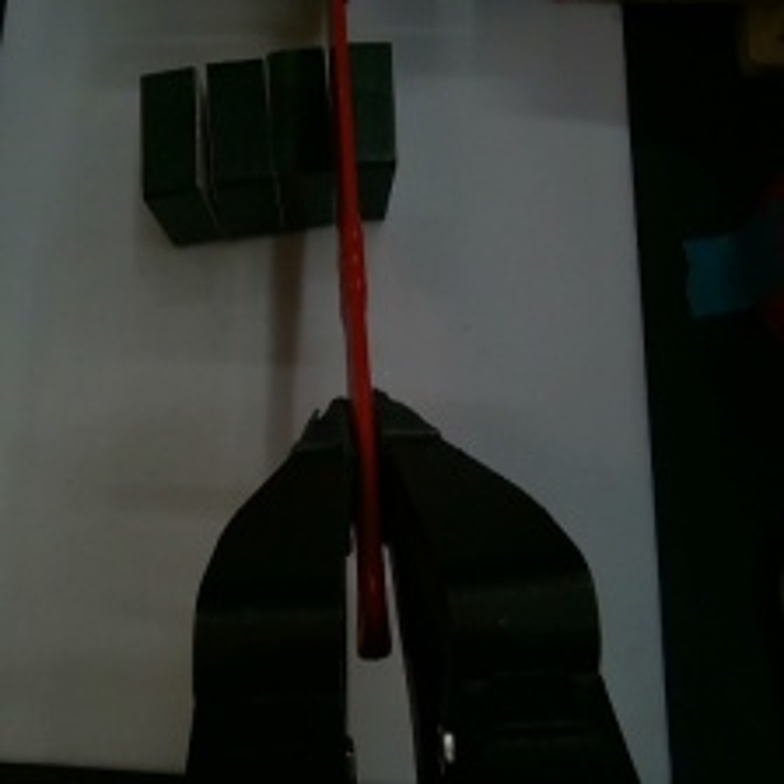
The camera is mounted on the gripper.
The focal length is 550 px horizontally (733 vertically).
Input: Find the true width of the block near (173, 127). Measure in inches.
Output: 0.8
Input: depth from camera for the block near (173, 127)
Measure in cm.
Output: 17.9
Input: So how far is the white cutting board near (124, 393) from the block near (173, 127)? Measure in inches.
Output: 3.0
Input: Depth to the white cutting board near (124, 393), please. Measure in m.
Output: 0.208
